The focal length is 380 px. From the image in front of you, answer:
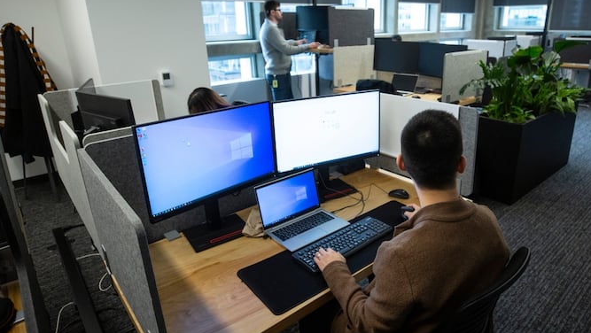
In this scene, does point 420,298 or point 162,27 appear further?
point 162,27

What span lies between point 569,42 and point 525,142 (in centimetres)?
76

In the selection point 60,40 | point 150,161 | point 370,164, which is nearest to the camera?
point 150,161

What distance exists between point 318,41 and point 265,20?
0.64 m

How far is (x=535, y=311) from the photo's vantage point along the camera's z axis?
6.12 ft

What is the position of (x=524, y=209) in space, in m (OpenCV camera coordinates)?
(1.69, 0.32, 2.84)

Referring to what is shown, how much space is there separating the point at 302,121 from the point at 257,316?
74 centimetres

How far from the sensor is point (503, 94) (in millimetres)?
2857

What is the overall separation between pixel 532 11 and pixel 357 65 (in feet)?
16.6

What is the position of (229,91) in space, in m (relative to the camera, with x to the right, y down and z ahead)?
(-0.76, -0.87, 4.47)

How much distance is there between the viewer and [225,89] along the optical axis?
14.5 feet

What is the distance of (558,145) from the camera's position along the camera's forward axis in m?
3.33

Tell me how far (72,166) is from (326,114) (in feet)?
3.34

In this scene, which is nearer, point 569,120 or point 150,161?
point 150,161

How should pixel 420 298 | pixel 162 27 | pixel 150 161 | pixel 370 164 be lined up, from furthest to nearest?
pixel 162 27, pixel 370 164, pixel 150 161, pixel 420 298

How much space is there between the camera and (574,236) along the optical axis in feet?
8.12

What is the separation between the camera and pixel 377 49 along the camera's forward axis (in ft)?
13.9

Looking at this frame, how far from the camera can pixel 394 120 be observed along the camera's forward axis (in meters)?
1.72

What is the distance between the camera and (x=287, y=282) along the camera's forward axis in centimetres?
109

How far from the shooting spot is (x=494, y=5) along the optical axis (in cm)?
747

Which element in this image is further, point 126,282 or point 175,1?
point 175,1

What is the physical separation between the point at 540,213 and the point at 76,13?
3752 mm

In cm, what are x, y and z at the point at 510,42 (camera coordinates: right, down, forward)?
(299, -173, 532)
